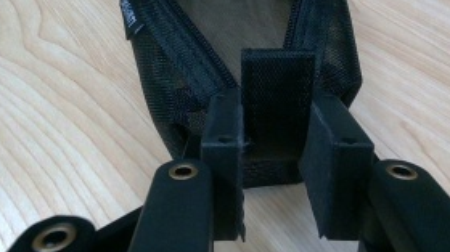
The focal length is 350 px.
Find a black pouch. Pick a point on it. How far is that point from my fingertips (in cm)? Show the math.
Where the fingertips would meet: at (264, 122), depth: about 11.2 cm
Black pouch: at (237, 12), depth: about 22.5 cm
Ahead = object depth - fingertip depth = 22.5 - 11.2 = 11.3 cm
Right of the fingertips: about -0.9 cm
Down from the fingertips: about -6.5 cm
Distance = sqrt(ahead^2 + right^2 + down^2) = sqrt(11.3^2 + (-0.9)^2 + (-6.5)^2) = 13.1 cm
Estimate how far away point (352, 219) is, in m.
0.080
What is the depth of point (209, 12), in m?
0.227
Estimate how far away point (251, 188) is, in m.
0.152
